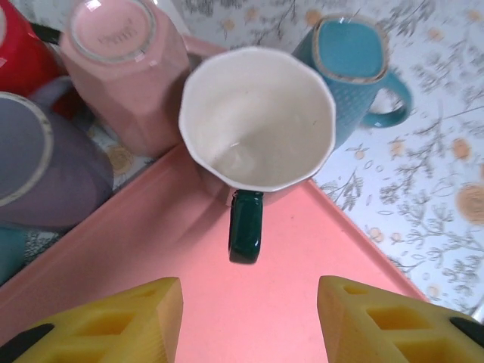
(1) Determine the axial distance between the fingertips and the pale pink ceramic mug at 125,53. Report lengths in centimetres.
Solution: 10.8 centimetres
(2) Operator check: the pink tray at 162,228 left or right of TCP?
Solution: left
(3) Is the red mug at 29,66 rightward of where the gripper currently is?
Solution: no
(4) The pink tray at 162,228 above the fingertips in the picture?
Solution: yes
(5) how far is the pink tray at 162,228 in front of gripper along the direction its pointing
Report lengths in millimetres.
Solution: 134 millimetres
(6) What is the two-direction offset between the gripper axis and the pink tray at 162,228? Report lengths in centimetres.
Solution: left 7.1 centimetres, down 7.0 centimetres
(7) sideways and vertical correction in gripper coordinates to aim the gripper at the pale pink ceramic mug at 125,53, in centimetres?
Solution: left 6.9 centimetres, up 6.5 centimetres
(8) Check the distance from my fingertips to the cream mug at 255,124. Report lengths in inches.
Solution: 5.7 inches
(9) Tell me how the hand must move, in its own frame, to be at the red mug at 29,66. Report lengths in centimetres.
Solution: left 15.2 centimetres, up 5.6 centimetres, forward 14.8 centimetres
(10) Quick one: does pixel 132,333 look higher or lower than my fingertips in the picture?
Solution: lower
